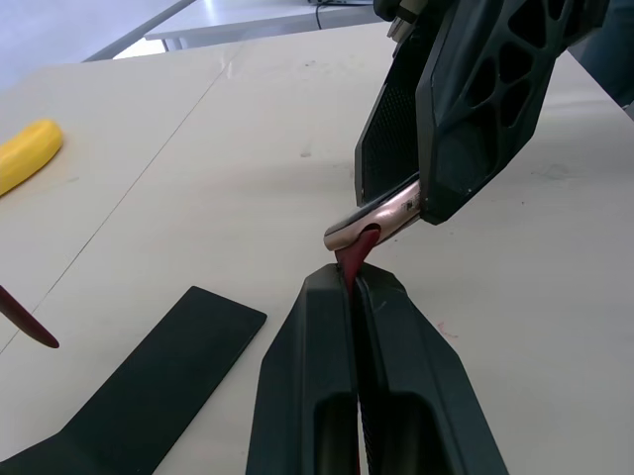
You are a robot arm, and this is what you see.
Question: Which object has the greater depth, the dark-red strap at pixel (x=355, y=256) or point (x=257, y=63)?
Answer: Point (x=257, y=63).

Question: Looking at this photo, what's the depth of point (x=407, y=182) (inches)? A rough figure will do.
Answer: 4 in.

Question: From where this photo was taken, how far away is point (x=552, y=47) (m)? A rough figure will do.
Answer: 0.09 m.

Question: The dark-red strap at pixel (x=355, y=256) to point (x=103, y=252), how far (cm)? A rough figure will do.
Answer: 26 cm.

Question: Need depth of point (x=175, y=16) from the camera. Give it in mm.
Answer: 992 mm.

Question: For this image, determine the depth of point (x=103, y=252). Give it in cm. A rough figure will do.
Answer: 29 cm.

